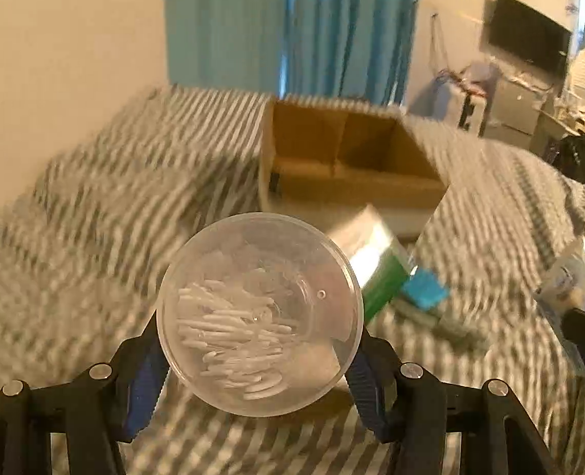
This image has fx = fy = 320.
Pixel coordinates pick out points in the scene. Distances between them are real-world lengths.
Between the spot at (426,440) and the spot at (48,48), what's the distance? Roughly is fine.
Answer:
61 centimetres
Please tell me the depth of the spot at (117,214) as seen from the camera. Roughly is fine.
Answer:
36 centimetres
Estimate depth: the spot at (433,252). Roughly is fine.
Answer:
40 centimetres
